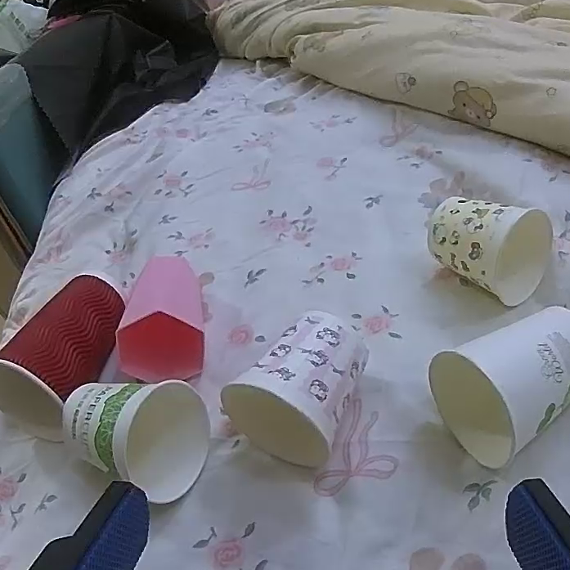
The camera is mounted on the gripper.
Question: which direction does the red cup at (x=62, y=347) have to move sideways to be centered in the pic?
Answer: right

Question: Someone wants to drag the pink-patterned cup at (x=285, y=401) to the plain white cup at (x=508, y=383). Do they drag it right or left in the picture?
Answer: right

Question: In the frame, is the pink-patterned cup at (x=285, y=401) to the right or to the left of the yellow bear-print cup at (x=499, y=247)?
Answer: left

